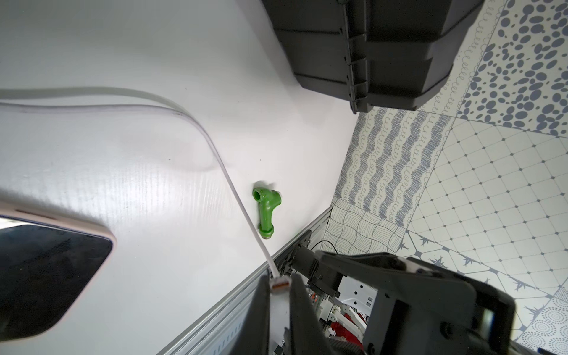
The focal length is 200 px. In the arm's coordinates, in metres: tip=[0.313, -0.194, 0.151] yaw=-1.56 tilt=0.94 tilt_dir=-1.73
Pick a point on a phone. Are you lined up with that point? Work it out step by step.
Phone: pixel (54, 249)
Where the gripper would land, going straight down: (144, 178)
Gap right in the picture ≈ -0.063 m
Gap up in the picture ≈ -0.013 m
Picture right, in the arm's axes = (cos(yaw), sin(yaw)) = (cos(-1.56), sin(-1.56)) = (0.011, -1.000)
Picture up, in the arm's axes = (-sin(yaw), cos(yaw)) = (1.000, 0.011)
Move = gap right × picture right + gap up × picture up = -0.063 × (0.011, -1.000) + (-0.013) × (1.000, 0.011) = (-0.014, 0.063) m
Target = tip + move = (0.313, -0.194) + (-0.014, 0.063) = (0.299, -0.131) m
Length of the move = √((-0.014)² + 0.063²) = 0.065 m
Lined up (within 0.02 m)? 0.065 ≥ 0.02, so no
